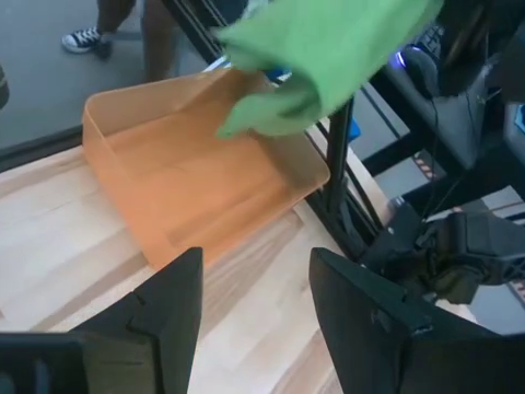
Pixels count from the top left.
Q: Looking at this photo, what's the depth of the orange tray at <198, 187> in meters?
A: 0.422m.
Q: In this picture, the orange tray at <198, 187> is left of the gripper or right?
A: Left.
